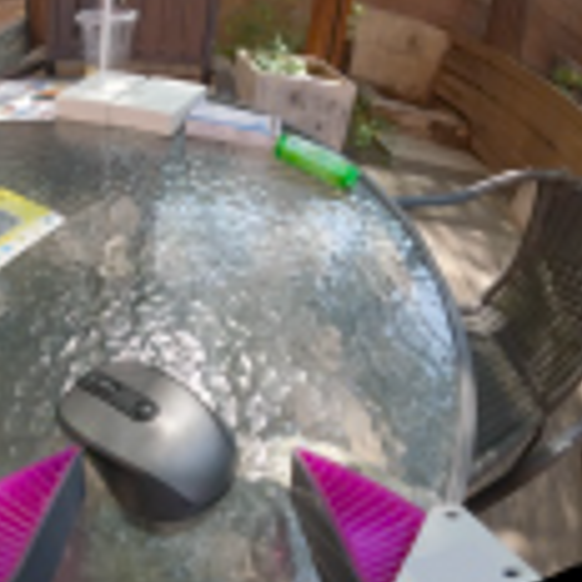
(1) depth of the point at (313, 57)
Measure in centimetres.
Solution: 205.9cm
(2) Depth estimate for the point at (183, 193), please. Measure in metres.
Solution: 0.374m
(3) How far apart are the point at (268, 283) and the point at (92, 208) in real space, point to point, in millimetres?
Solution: 158mm
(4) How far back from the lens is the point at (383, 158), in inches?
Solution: 98.0in
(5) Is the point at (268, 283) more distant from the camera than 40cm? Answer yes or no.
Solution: No
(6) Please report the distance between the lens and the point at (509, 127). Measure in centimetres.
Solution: 262.1cm
